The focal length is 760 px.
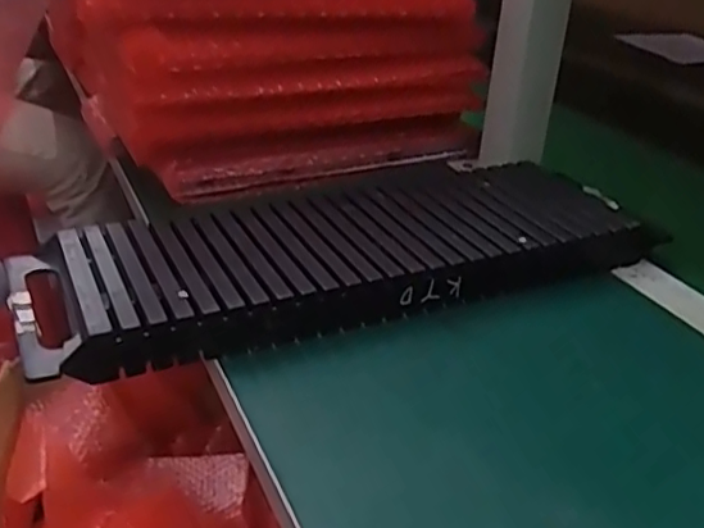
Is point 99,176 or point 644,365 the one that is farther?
point 99,176

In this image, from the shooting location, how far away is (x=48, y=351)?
421 mm

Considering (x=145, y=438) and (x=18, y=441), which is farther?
(x=145, y=438)

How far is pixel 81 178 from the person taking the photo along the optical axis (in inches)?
54.87

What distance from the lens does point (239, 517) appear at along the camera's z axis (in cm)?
103.7

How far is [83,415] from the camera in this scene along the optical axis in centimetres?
106.8

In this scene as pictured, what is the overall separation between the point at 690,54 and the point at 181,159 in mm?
984

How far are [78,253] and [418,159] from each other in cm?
37.1

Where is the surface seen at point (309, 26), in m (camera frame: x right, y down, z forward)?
(-0.035, -0.198, 0.631)

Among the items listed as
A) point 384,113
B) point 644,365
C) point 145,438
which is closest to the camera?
point 644,365

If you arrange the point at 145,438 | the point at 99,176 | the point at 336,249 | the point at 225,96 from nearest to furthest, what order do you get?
1. the point at 336,249
2. the point at 225,96
3. the point at 145,438
4. the point at 99,176

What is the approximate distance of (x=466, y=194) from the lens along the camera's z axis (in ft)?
1.96

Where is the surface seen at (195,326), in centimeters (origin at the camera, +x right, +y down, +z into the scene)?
(-9.0, 3.6, 43.1)

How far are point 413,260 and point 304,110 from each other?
219 mm

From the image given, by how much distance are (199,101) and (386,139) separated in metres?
0.19

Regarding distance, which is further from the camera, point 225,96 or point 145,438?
point 145,438

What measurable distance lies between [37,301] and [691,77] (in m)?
1.35

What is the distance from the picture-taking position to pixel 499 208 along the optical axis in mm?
586

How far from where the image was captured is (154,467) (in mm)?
1075

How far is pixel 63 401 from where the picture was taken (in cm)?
106.9

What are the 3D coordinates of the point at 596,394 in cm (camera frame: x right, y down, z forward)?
(13.7, 7.3, 43.2)

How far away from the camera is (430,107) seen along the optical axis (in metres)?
0.72

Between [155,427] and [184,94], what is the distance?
25.99 inches
